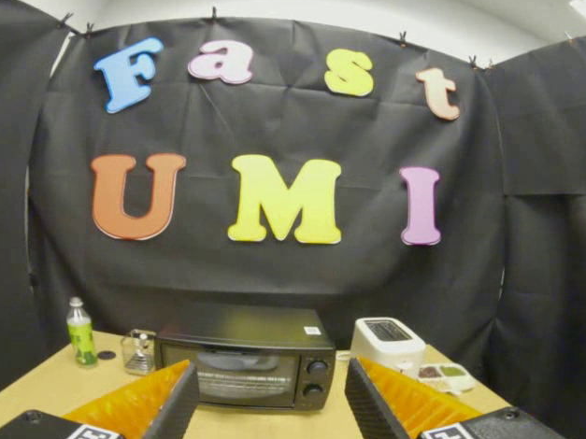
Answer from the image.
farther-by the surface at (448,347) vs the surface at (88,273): 16 cm
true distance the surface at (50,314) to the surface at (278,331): 86 cm
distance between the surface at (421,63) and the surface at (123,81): 124 cm
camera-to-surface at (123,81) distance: 92 cm
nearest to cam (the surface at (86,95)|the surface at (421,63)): The surface at (86,95)
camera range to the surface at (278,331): 56 cm
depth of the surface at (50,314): 78 cm
